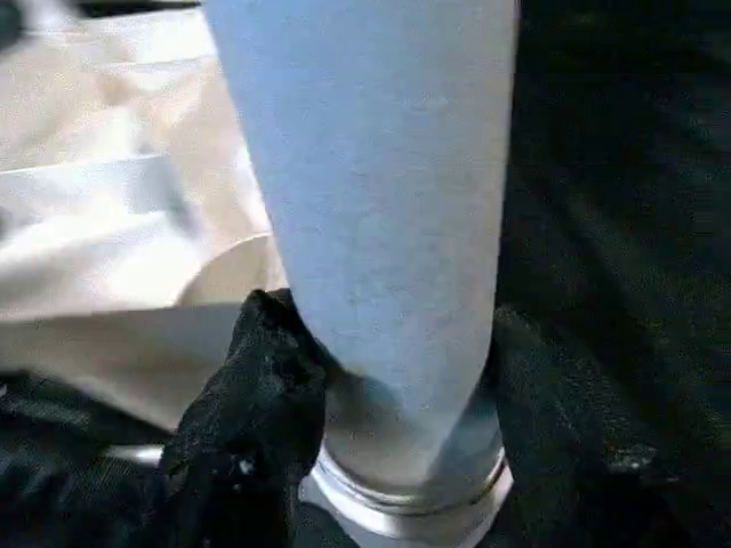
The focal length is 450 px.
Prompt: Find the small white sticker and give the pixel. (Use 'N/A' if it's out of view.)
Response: N/A

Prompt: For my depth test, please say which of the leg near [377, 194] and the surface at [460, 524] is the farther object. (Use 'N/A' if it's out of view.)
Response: The surface at [460, 524]

